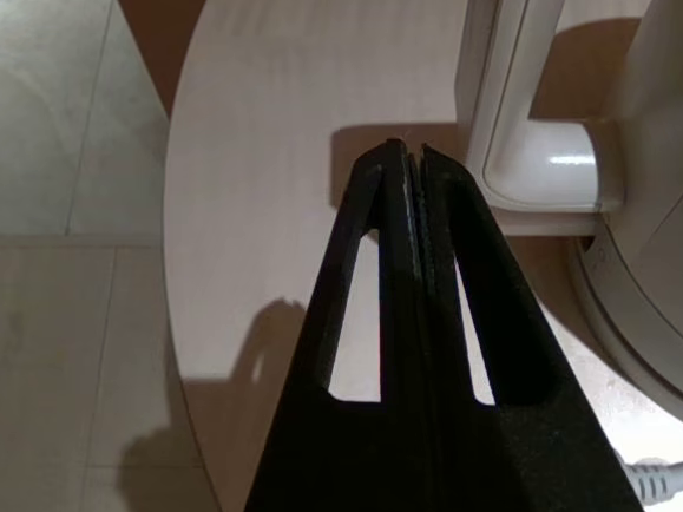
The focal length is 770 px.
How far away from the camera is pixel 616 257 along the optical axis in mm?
225

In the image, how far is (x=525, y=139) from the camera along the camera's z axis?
204 millimetres

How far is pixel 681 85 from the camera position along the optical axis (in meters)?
0.172

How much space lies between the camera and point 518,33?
153 millimetres

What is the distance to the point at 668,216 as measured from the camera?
7.54 inches

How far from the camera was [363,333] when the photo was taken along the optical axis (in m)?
0.269

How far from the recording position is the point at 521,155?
0.666 ft

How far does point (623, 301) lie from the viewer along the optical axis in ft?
0.762
